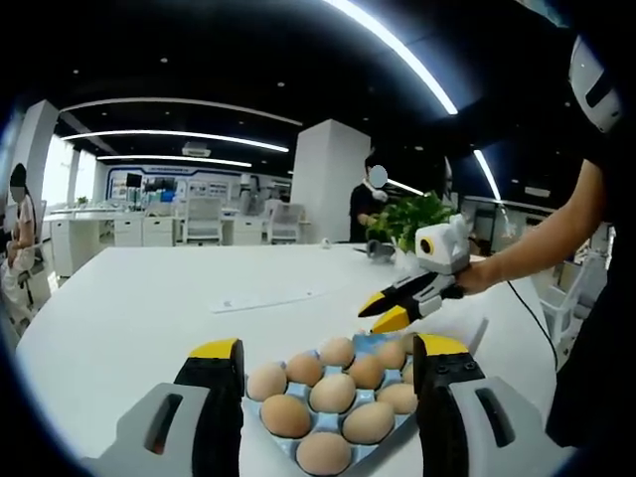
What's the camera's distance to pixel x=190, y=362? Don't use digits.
Seven centimetres.
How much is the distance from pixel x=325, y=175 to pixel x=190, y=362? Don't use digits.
Three hundred thirty-seven centimetres.
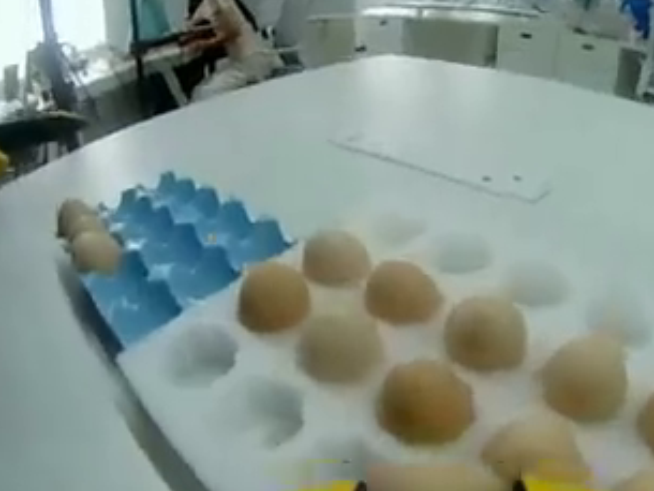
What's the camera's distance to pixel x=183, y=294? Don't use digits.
Twenty-eight centimetres.
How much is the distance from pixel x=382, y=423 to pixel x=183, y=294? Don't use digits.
Sixteen centimetres.
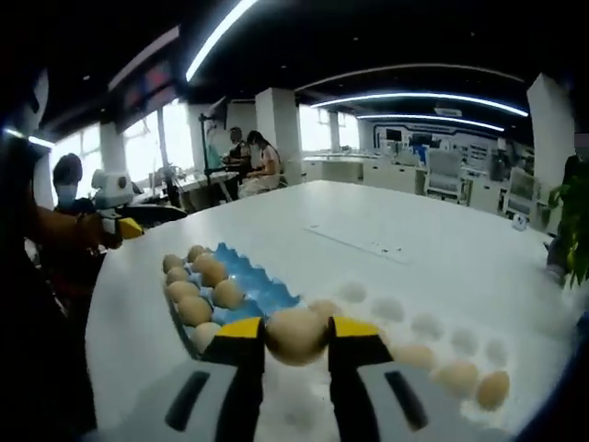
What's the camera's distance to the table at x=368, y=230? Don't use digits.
Forty-five centimetres.
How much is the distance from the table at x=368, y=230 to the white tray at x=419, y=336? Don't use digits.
Thirty-three centimetres.
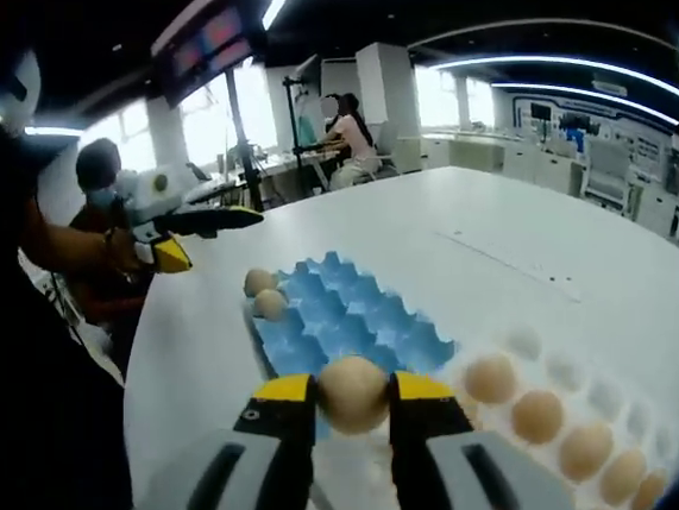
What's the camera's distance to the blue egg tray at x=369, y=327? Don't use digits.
Twenty-two centimetres.
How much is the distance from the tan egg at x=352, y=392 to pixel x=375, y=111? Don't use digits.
Four hundred fifty-six centimetres.
